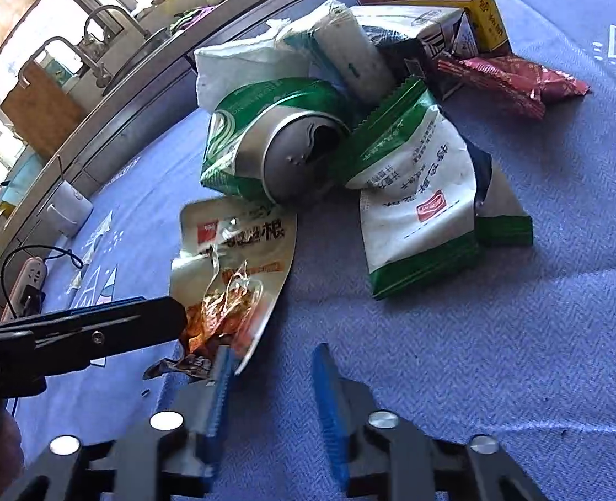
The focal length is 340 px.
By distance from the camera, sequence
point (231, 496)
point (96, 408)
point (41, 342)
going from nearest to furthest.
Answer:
point (41, 342), point (231, 496), point (96, 408)

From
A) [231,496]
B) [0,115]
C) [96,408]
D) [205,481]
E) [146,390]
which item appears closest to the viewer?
[205,481]

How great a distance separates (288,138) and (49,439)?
0.318m

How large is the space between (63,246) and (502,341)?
0.726m

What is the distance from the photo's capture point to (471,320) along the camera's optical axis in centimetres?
10.3

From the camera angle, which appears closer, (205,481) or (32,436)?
(205,481)

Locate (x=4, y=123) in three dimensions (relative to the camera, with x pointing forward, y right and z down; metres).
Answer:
(1.017, -1.380, -0.638)

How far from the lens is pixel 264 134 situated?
14.8 cm

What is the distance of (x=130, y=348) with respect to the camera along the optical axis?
0.377 feet

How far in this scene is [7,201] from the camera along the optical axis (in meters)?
0.976

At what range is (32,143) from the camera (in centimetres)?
104.2

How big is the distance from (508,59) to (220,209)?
7.34 inches

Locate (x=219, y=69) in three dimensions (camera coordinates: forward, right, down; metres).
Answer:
(0.196, -0.055, -0.121)

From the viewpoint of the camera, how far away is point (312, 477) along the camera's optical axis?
0.098 m

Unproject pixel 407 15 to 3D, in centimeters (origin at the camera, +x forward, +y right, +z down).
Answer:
(15.7, 6.2, -13.6)

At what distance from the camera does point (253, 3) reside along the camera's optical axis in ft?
1.901

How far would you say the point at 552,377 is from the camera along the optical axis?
77mm

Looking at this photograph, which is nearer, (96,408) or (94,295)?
(96,408)

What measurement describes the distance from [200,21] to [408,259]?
71.9cm

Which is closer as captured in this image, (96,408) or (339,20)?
(339,20)

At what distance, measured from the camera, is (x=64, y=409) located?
21.4cm

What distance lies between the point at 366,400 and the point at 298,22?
0.669 feet

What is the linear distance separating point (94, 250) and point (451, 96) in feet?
1.402
